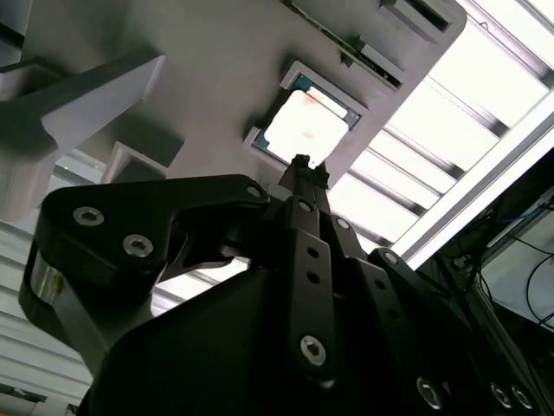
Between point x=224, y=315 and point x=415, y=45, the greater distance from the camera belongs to point x=415, y=45.
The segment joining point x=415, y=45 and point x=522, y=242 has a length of 1229 mm.
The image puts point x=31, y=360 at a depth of 392 mm.
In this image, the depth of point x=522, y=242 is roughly 1149 mm.
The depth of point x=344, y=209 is 274 mm.
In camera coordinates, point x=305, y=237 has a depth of 98 mm.
